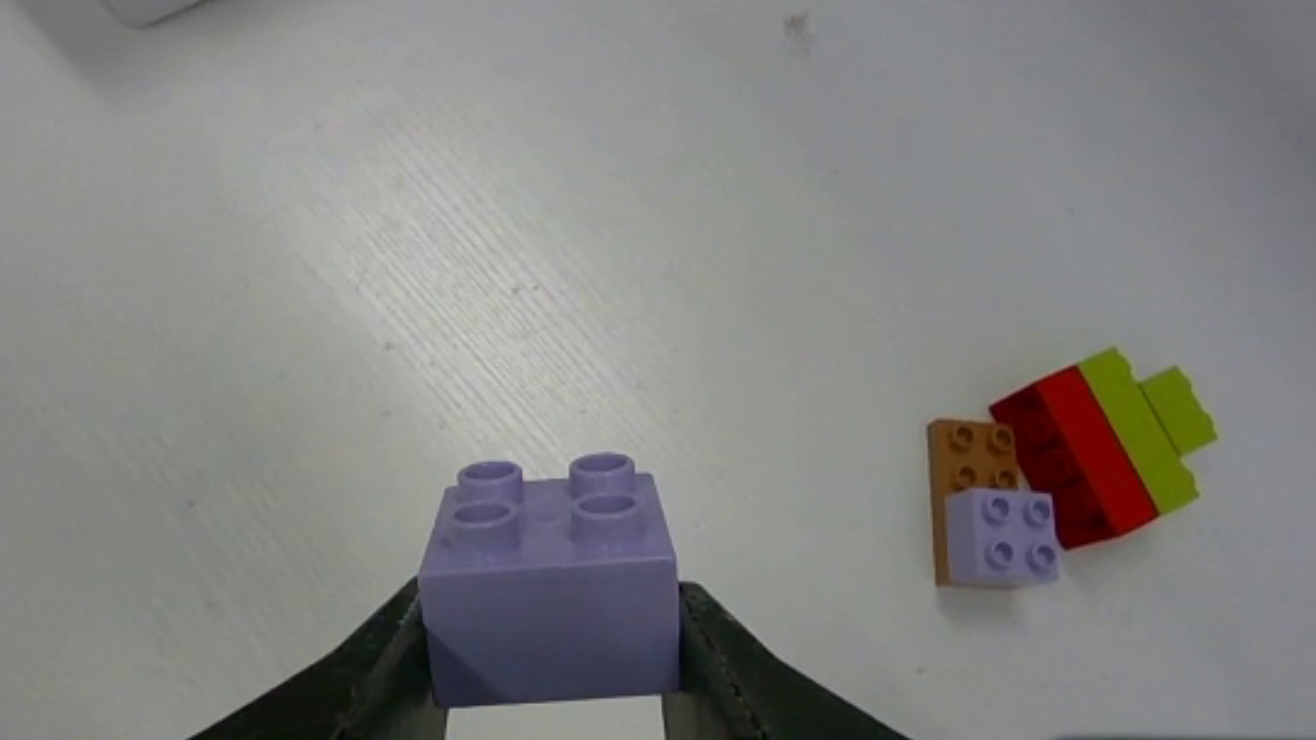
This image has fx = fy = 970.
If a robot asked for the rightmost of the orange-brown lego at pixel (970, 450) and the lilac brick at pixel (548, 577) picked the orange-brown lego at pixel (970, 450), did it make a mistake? No.
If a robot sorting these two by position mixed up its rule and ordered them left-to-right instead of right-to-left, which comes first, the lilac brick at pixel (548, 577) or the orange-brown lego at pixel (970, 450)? The lilac brick.
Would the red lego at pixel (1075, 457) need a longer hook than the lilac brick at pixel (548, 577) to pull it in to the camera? Yes.
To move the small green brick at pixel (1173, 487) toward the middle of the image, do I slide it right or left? Left.
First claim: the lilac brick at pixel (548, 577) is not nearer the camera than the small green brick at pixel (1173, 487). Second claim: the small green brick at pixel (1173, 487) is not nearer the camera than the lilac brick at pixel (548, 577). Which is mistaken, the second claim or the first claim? The first claim.
